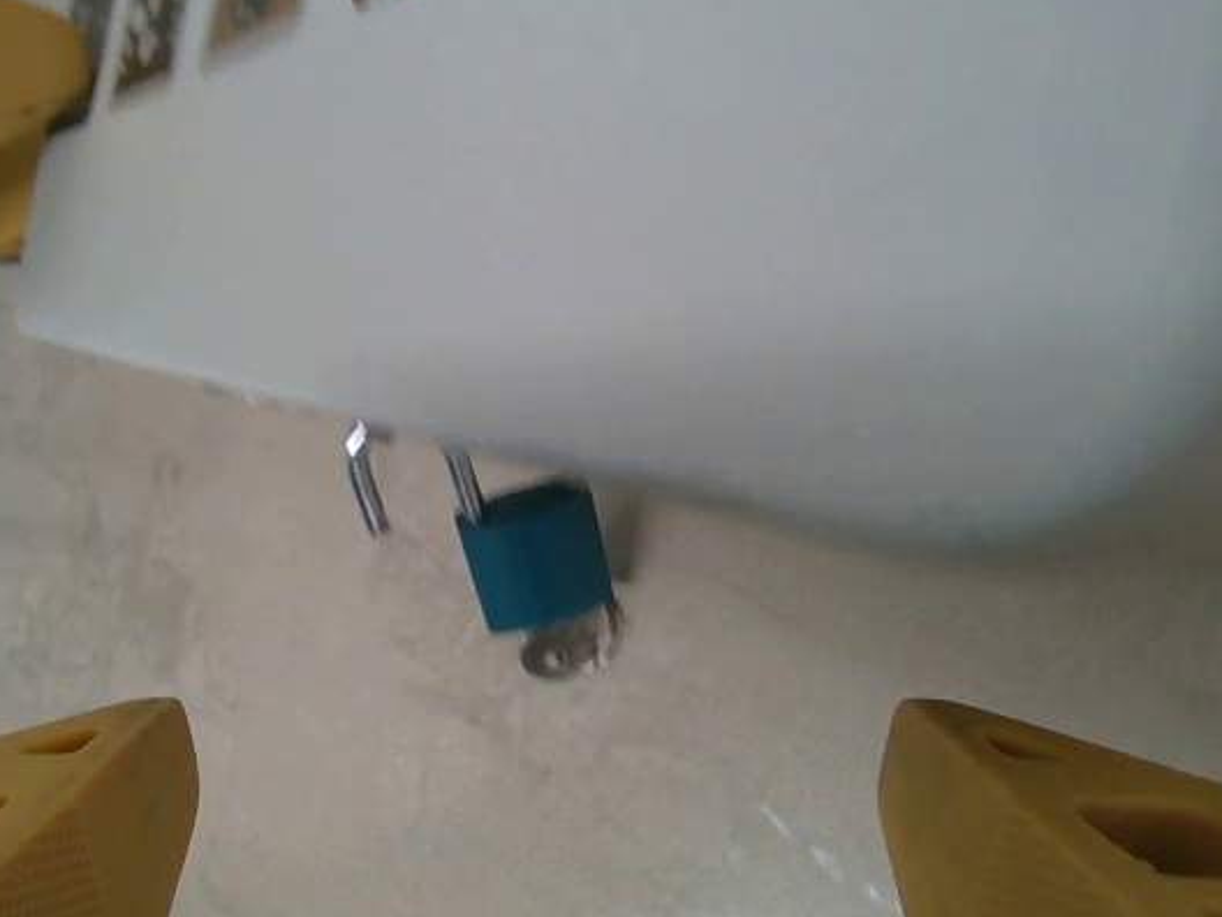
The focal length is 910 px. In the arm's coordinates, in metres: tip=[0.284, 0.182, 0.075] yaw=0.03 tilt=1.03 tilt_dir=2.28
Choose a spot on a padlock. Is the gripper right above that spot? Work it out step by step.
Padlock: at (535, 552)
Where the gripper would land: (853, 715)
Gap right in the picture ≈ -0.044 m
Gap up in the picture ≈ 0.025 m
Picture right, in the arm's axes = (cos(yaw), sin(yaw)) = (cos(0.03), sin(0.03)) = (1.000, 0.030)
Picture up, in the arm's axes = (-sin(yaw), cos(yaw)) = (-0.030, 1.000)
Move = gap right × picture right + gap up × picture up = -0.044 × (1.000, 0.030) + 0.025 × (-0.030, 1.000) = (-0.045, 0.024) m
New position = tip + move = (0.284, 0.182) + (-0.045, 0.024) = (0.239, 0.206) m
Distance to move = √((-0.045)² + 0.024²) = 0.051 m
Lined up (within 0.02 m)? 0.051 ≥ 0.02, so no
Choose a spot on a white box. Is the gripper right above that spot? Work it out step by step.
White box: at (723, 211)
Where the gripper would land: (853, 715)
Gap right in the picture ≈ 0.039 m, ignoring height (the point only appears left of the landing spot because of the viewpoint)
Gap up in the picture ≈ 0.038 m
Picture right, in the arm's axes = (cos(yaw), sin(yaw)) = (cos(0.03), sin(0.03)) = (1.000, 0.030)
Picture up, in the arm's axes = (-sin(yaw), cos(yaw)) = (-0.030, 1.000)
Move = gap right × picture right + gap up × picture up = 0.039 × (1.000, 0.030) + 0.038 × (-0.030, 1.000) = (0.038, 0.039) m
New position = tip + move = (0.284, 0.182) + (0.038, 0.039) = (0.322, 0.221) m
Distance to move = √(0.038² + 0.039²) = 0.054 m
Lined up (within 0.02 m)? 0.054 ≥ 0.02, so no
